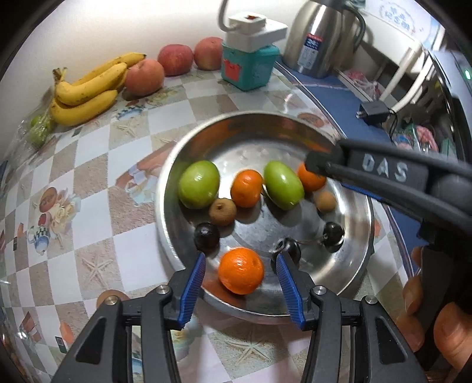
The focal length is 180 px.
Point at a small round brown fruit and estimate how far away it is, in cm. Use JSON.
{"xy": [221, 211], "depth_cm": 16.3}
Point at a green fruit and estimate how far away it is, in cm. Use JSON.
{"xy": [199, 184], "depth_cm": 15.9}
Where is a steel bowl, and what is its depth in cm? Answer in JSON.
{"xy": [238, 141], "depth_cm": 21.5}
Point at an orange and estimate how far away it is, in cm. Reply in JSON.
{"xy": [241, 267], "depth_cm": 13.6}
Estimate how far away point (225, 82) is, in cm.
27.6
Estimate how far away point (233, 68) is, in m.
0.239
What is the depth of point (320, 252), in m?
0.182
